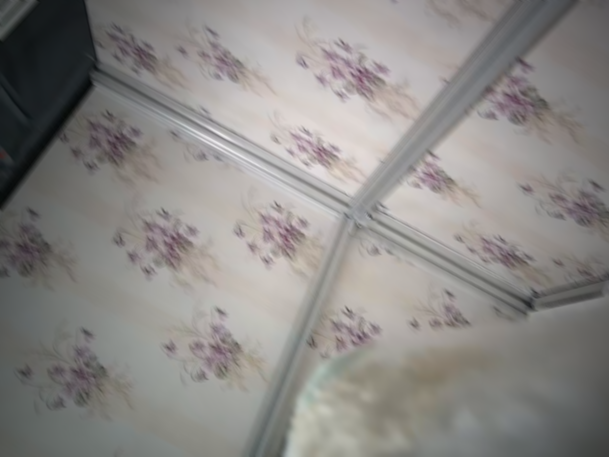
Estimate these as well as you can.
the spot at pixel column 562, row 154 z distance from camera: 24.2 inches
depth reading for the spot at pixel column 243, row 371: 34.8 inches
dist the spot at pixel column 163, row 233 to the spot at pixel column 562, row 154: 26.2 inches
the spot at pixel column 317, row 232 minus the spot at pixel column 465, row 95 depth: 16.5 inches
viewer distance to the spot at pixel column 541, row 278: 35.7 inches
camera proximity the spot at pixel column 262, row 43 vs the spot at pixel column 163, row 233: the spot at pixel column 262, row 43
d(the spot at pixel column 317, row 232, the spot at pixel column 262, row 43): 15.3 inches
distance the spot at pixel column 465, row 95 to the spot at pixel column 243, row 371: 22.7 inches
